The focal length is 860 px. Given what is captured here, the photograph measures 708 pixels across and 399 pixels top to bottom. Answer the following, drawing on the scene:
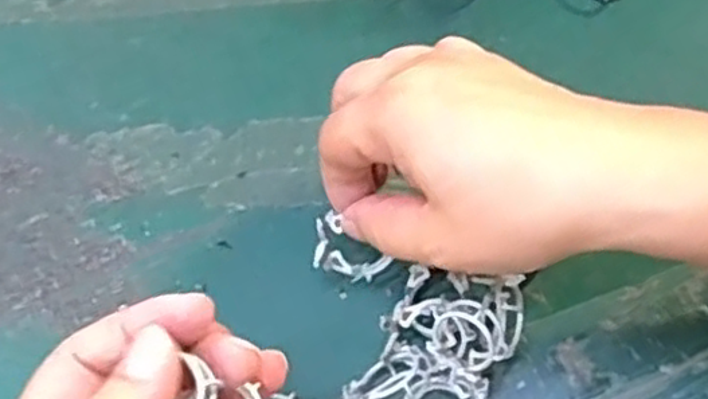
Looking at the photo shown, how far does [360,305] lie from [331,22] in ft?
0.438

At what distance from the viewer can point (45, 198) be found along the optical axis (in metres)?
0.367

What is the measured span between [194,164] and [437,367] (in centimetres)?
13.4

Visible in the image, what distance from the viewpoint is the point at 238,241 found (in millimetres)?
348

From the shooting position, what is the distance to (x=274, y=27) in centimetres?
38.9

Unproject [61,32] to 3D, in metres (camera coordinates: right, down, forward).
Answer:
(-0.133, -0.077, 0.401)

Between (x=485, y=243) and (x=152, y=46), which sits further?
(x=152, y=46)

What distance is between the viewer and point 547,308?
0.323 metres

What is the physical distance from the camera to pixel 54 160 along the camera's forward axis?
373mm

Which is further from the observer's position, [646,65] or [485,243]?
[646,65]

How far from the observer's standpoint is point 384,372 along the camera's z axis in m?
0.315

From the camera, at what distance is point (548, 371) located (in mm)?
313

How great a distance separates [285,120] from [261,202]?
0.127 ft

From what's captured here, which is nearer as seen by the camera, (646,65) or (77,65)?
(646,65)

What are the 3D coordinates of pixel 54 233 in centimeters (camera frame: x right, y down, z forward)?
(-12.0, 1.3, 36.0)

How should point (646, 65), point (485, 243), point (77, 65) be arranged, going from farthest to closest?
point (77, 65) > point (646, 65) > point (485, 243)

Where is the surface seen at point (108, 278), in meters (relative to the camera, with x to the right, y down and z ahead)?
(-0.095, 0.030, 0.348)

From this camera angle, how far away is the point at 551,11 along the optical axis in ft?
1.237

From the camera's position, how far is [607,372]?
0.311 meters

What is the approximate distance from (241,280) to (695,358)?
6.80 inches

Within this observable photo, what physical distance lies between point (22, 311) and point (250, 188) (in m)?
0.098

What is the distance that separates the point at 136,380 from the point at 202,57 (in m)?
0.189

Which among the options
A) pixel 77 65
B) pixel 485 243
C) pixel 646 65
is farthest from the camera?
pixel 77 65
